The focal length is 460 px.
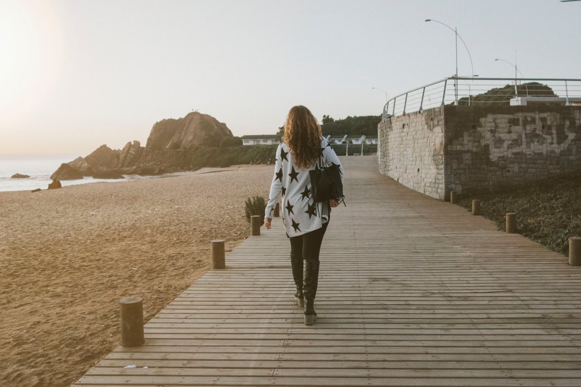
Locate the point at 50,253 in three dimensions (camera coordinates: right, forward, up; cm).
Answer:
(-537, 1032, -135)

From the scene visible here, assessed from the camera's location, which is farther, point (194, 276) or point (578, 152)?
point (578, 152)

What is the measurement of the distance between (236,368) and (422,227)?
7.54 meters

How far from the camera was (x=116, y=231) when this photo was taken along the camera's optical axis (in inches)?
520

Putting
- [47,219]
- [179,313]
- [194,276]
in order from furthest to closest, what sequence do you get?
[47,219]
[194,276]
[179,313]

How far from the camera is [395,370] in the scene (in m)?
3.28

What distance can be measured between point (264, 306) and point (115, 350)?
62.2 inches

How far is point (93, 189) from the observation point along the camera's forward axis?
93.5 feet

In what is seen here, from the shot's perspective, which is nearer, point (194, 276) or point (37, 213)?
point (194, 276)

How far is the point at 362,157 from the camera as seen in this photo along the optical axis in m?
34.0

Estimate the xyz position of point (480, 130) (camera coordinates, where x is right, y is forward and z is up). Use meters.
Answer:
(5.83, 14.15, 1.94)

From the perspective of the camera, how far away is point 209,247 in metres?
10.5

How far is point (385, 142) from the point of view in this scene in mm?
22359

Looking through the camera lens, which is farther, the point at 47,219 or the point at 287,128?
the point at 47,219

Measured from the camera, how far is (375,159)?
3195cm

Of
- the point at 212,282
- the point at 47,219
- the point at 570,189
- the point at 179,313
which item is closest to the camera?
the point at 179,313

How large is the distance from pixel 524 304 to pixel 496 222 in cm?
602

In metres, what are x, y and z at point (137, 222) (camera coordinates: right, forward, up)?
(-4.85, 14.62, -0.94)

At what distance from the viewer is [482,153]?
46.6 feet

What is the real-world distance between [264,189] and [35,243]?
1410cm

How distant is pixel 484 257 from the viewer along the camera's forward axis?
707 cm

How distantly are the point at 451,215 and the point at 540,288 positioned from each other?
6492mm

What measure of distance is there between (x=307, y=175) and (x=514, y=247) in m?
5.30
